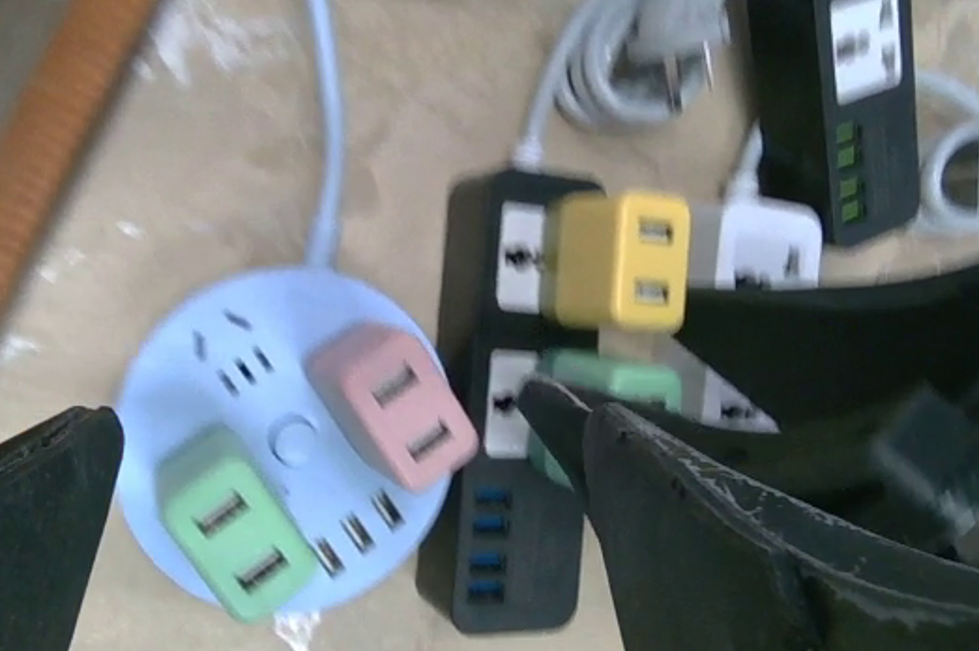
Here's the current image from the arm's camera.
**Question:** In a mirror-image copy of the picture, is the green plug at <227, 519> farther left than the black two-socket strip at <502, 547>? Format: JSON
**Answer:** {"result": "no"}

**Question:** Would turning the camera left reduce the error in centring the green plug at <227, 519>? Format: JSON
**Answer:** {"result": "yes"}

